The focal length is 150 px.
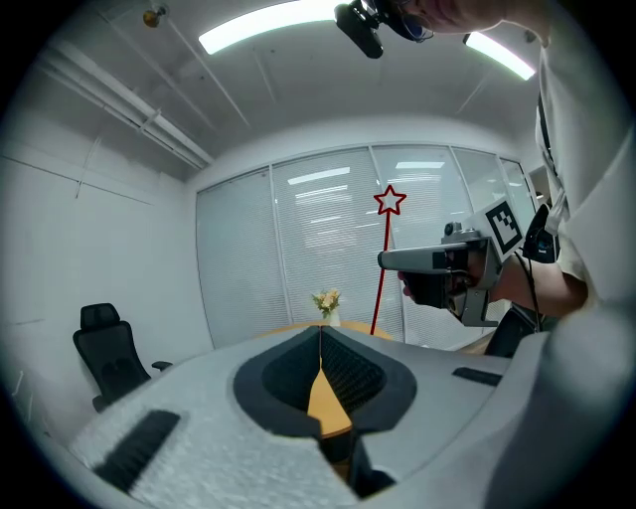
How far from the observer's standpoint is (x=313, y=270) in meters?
1.425

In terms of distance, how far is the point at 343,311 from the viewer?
1.360 metres

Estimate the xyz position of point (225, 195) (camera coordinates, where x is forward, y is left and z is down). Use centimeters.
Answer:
(163.4, 115.9, -71.7)

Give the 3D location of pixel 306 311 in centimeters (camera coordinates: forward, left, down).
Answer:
(140.0, 11.2, 57.3)

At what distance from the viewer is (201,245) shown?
162.9cm

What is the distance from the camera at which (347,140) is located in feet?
4.909

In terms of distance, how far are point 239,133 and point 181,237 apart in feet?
5.473

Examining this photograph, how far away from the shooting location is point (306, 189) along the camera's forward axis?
1.500 meters

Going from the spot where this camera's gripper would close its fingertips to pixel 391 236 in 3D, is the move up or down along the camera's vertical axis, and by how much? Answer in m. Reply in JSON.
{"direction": "up", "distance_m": 0.215}

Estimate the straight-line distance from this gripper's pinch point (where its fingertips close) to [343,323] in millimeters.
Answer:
1079

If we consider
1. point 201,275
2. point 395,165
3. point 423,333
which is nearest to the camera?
point 423,333

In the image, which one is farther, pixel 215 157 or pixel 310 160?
pixel 215 157

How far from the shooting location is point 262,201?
1.551 metres

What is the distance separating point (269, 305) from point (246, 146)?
2.022 m

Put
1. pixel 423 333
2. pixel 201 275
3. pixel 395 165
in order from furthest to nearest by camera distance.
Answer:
pixel 201 275 > pixel 395 165 > pixel 423 333

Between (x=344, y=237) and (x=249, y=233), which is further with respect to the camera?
(x=249, y=233)

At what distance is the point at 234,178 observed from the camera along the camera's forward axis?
5.336 ft

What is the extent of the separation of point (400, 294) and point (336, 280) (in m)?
0.644

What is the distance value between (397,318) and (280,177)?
1924mm

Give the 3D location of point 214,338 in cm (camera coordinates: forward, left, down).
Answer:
(152.7, 131.5, 108.8)

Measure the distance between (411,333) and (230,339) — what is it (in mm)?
2022

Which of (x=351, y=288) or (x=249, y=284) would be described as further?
(x=249, y=284)

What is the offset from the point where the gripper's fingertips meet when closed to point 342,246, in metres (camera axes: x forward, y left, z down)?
(1.302, -0.222, -0.117)

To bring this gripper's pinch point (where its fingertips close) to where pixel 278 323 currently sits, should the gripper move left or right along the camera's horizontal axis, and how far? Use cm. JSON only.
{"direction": "left", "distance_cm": 41.1}

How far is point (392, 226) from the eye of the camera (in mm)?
1374

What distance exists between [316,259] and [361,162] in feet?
3.803

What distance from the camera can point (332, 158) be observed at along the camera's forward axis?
1.500 meters
